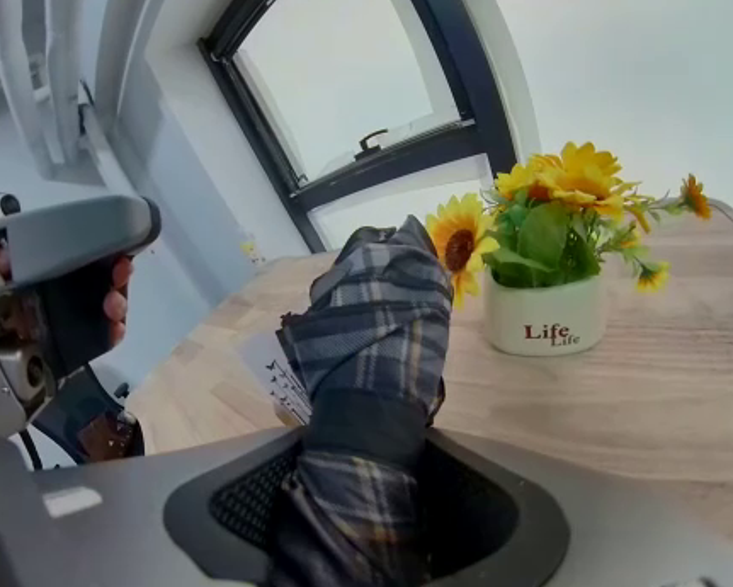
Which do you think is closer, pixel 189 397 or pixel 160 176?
pixel 189 397

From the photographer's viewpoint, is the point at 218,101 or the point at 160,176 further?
the point at 160,176

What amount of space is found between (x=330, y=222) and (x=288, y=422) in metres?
1.003

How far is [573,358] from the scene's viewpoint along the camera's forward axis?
0.196 meters

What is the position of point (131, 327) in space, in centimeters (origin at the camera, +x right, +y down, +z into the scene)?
(-130.3, 18.1, 111.7)

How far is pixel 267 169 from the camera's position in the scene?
103.8 cm

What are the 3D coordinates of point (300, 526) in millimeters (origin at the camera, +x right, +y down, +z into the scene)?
(-24, 85, 72)

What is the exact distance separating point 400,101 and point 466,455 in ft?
3.063

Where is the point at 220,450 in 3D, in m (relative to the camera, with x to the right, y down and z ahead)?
(-0.050, 0.054, 0.072)

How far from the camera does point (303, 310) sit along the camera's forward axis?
0.531 metres

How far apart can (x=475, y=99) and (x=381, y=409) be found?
0.735 metres

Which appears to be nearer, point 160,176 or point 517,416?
point 517,416

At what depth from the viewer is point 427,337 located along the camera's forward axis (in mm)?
100

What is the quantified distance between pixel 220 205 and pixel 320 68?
2.117 ft

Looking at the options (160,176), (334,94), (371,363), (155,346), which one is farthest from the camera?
(155,346)

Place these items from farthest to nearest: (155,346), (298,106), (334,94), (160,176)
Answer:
(155,346), (160,176), (298,106), (334,94)

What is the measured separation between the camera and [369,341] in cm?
9.6

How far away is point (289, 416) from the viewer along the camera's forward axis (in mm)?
237

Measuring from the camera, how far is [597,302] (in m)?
0.172

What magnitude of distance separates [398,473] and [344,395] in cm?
3.5

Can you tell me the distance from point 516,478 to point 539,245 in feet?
0.552

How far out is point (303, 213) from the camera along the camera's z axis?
3.778 feet

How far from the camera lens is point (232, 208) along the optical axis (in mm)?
924
